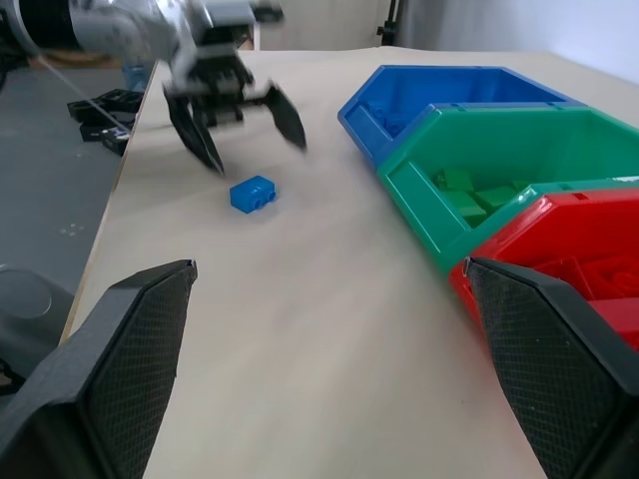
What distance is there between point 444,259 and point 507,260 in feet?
0.114

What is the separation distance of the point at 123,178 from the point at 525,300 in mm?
323

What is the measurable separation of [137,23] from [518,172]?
33.0 centimetres

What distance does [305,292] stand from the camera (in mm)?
238

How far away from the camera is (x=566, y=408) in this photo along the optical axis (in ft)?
0.214

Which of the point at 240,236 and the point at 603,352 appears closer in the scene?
the point at 603,352

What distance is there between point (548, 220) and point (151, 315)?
0.188 m

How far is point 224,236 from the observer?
279mm

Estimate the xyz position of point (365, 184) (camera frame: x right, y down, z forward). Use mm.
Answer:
(44, -46, 341)

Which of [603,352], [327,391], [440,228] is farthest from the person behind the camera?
[440,228]

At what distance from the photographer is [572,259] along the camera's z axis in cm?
20.3

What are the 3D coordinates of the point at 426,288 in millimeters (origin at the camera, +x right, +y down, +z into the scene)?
(69, 31, 241)

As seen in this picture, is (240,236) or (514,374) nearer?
(514,374)

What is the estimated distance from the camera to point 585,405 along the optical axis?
0.200ft

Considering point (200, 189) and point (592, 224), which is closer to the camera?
point (592, 224)

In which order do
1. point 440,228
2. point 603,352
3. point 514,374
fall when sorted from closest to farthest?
point 603,352 → point 514,374 → point 440,228

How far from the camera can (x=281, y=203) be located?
0.313m

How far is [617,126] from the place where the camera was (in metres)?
0.290

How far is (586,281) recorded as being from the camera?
199 millimetres

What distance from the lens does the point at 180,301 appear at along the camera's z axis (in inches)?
3.49

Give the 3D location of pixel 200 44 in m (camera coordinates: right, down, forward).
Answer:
(-0.084, -0.142, 0.288)

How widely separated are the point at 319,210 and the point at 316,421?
0.551 feet

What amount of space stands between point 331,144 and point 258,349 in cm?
25.4
